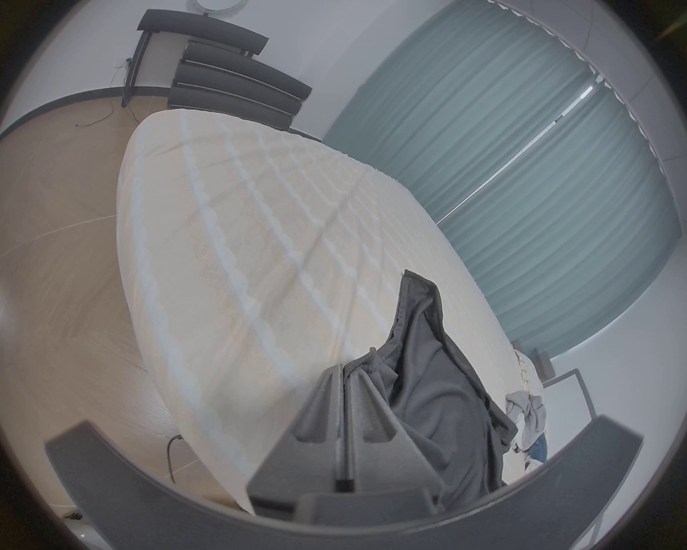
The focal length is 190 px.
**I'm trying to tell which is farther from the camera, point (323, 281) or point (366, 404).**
Point (323, 281).

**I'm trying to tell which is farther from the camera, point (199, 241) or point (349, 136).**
Point (349, 136).

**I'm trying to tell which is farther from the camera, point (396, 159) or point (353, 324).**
Point (396, 159).

